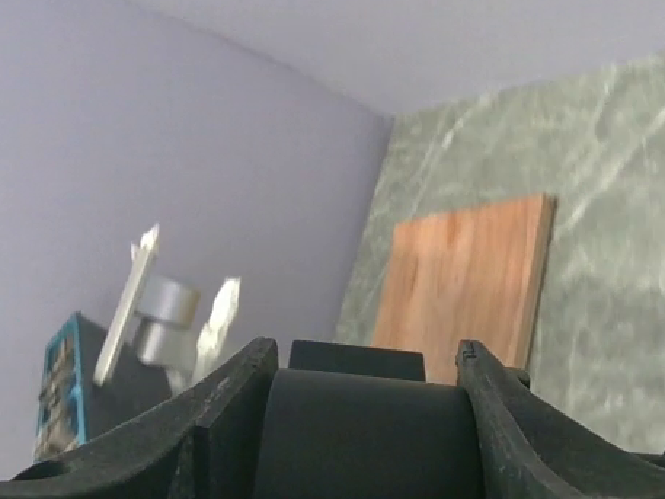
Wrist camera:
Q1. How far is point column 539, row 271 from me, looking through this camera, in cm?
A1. The depth is 46.5 cm.

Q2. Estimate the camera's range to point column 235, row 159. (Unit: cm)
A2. I'd say 74.8 cm.

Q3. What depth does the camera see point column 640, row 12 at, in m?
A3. I'd estimate 0.390 m.

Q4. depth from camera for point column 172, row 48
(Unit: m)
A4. Looks like 0.716 m.

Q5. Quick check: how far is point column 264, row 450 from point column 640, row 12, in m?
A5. It's about 0.391 m.

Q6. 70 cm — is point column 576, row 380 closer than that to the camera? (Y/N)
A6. Y

